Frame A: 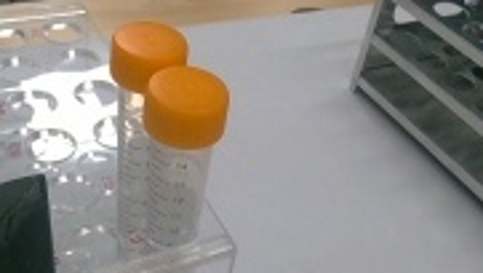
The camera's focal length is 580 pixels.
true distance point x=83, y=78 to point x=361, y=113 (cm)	19.3
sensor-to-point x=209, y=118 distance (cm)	14.0
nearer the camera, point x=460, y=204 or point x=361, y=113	point x=460, y=204
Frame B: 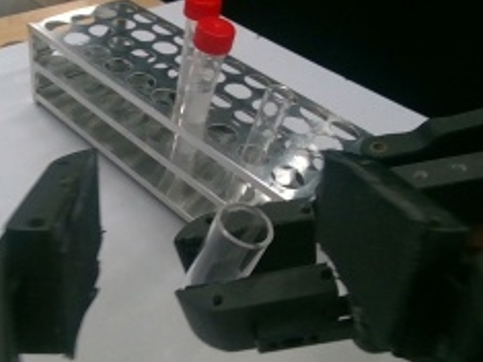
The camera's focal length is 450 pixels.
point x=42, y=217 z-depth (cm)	7.1
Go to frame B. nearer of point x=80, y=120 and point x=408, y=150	point x=408, y=150
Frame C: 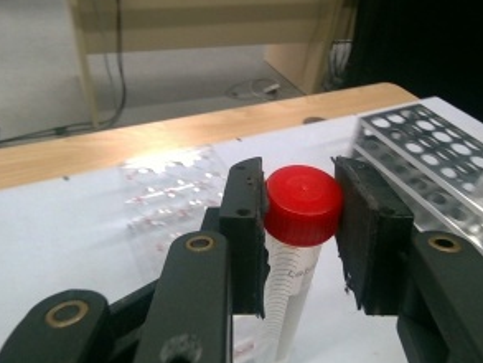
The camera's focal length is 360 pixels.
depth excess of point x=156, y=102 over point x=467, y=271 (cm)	177.1
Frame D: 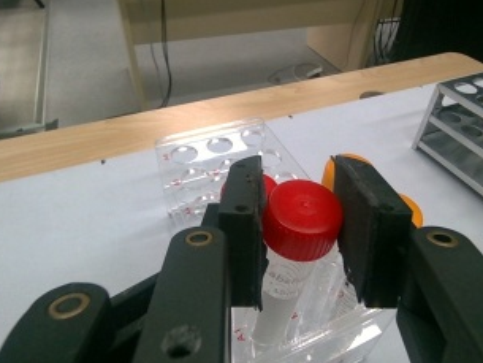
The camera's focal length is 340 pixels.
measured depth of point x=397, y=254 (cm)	7.7
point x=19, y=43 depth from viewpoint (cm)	224.7
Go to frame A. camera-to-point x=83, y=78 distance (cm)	23.0
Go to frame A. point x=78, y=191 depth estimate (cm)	18.2
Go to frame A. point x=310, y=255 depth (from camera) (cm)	26.7
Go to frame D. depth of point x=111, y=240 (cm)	26.1
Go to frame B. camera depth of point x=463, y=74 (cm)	95.2
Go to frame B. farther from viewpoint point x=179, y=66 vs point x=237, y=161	point x=179, y=66
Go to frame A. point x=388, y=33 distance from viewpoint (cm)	35.8
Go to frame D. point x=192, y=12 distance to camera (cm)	136.4
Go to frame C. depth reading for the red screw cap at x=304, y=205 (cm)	9.7
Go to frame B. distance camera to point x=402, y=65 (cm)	102.8
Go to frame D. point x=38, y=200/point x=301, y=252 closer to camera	point x=301, y=252
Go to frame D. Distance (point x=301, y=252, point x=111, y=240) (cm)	20.1
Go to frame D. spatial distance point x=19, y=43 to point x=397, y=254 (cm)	274.8
